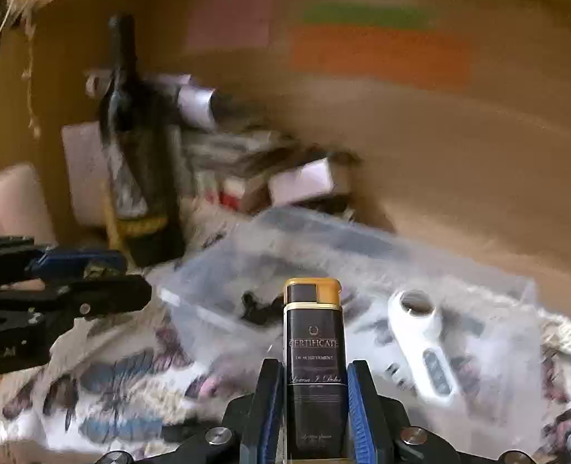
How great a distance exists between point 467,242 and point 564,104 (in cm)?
20.4

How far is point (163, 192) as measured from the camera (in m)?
0.360

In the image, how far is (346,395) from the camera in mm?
108

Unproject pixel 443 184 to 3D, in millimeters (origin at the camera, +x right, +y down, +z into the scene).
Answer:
(177, -60, 358)

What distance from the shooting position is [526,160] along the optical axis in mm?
294

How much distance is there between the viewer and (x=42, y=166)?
0.363 metres

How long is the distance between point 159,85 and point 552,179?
43.1 cm

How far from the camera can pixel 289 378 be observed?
0.112 metres

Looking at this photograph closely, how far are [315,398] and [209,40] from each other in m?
0.482

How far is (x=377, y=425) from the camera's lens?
2.98 inches

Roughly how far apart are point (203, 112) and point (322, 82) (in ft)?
0.477

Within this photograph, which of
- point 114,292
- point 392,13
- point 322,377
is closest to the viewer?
point 322,377

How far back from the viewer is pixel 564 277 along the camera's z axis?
30.7cm

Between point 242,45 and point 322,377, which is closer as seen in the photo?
point 322,377

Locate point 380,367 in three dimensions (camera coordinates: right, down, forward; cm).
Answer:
(7.5, 10.7, 25.0)

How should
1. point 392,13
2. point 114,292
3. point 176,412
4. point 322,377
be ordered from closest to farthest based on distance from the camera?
point 322,377 < point 114,292 < point 176,412 < point 392,13

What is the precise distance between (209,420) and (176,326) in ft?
0.240

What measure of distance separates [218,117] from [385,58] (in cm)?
19.5

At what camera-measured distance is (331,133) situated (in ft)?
1.333

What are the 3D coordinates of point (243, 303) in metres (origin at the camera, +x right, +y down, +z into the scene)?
(-0.039, 0.064, 0.304)

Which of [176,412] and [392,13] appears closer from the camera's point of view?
[176,412]

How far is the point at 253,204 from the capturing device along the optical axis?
38.9 centimetres
